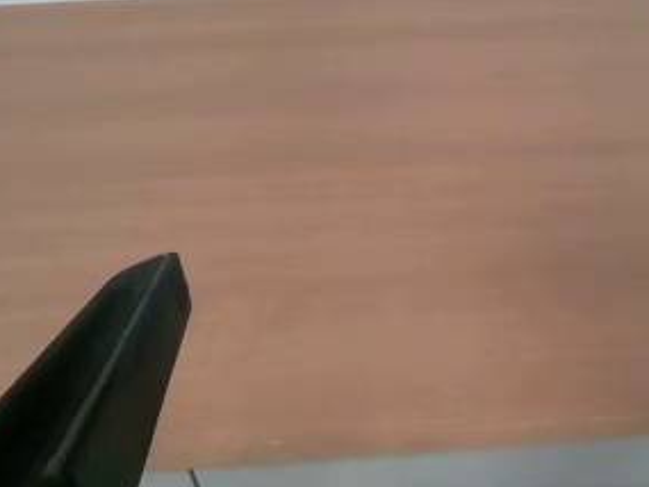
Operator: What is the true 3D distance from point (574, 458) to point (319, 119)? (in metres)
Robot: about 0.335 metres
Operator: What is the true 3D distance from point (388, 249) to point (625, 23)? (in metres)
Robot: about 0.427 metres
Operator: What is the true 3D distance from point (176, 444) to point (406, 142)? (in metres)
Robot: about 0.304 metres
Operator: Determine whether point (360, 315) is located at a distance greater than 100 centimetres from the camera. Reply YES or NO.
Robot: NO
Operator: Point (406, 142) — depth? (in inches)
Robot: about 22.4 inches
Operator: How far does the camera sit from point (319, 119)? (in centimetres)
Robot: about 60.2 centimetres
